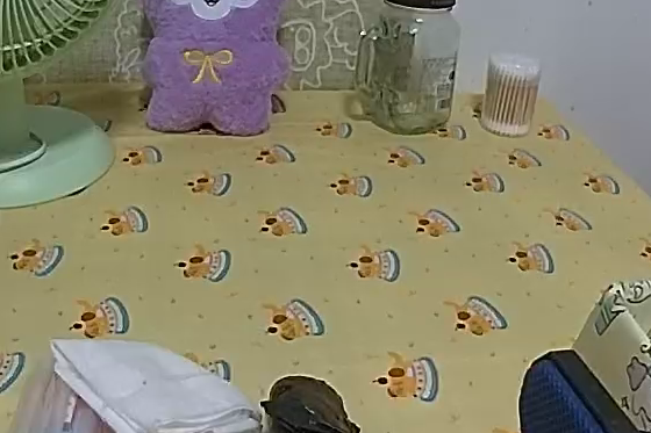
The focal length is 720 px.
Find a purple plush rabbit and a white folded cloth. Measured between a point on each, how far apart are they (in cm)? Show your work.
Purple plush rabbit: pixel (216, 29), depth ≈ 64.6 cm
White folded cloth: pixel (158, 395), depth ≈ 30.8 cm
Difference in the image plane ≈ 21.8 cm
Depth difference = 64.6 - 30.8 = 33.8 cm
Distance = √(difference in the image plane² + depth difference²) = √(21.8² + 33.8²) = 40.2 cm
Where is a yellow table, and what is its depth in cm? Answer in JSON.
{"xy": [338, 226], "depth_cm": 52.9}
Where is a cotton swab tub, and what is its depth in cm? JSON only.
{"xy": [513, 95], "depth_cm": 67.5}
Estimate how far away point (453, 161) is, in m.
0.628
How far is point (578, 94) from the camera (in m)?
0.810
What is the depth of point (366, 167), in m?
0.616
